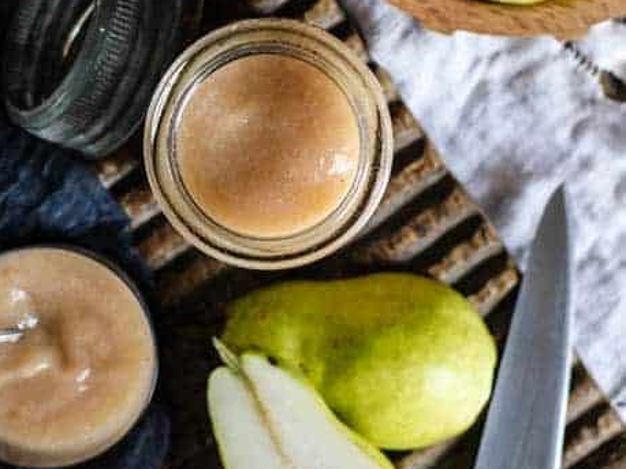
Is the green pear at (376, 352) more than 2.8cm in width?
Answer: Yes
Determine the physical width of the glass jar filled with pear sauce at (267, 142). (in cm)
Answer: 8.9cm, roughly.
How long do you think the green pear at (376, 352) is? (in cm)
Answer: close to 9.7cm
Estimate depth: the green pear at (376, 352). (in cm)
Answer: It's 73.2cm away.
